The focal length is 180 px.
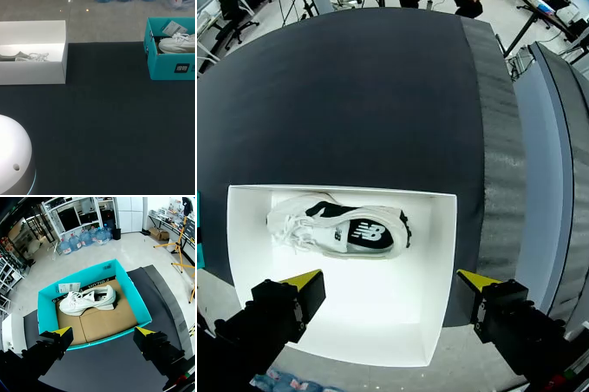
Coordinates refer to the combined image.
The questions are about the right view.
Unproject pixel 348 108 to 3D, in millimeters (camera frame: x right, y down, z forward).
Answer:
(-99, -197, 372)

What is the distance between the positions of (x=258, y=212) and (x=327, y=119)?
25.7 centimetres

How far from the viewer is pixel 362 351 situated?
0.26 metres

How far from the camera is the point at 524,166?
364 mm

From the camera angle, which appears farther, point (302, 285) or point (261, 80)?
point (261, 80)

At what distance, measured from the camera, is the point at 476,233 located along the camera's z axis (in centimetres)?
36.1

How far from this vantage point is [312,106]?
374 millimetres

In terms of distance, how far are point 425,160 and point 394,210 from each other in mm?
120

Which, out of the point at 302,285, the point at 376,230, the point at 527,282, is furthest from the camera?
the point at 527,282

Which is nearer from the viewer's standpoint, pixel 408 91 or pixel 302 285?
pixel 302 285

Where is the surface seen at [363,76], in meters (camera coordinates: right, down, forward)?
(-0.071, -0.294, 0.374)

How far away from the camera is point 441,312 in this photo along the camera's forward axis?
225mm

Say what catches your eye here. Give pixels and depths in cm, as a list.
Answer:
- white shoebox [366, 317]: 35.4 cm

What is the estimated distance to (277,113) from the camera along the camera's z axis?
37.5 cm

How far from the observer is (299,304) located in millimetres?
68

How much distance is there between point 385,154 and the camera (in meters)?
0.37

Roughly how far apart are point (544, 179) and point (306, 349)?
685 millimetres

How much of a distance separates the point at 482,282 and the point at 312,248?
0.912 feet
